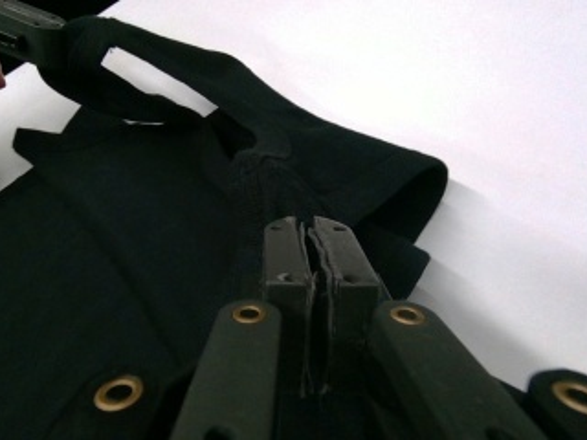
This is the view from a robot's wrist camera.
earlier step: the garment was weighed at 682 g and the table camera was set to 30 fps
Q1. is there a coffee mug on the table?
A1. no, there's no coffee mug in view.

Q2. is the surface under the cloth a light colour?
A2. yes, it's white

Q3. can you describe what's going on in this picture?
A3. a dark piece of clothing is spread over a pale surface, with part of it lifted up toward the upper left. a black gripper with brass-coloured rings reaches in from the bottom, and part of another dark tool shows at the top left corner.

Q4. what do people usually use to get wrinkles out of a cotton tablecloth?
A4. an iron

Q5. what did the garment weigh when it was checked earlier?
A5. 682 g

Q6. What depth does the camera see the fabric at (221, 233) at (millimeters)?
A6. 216 millimetres

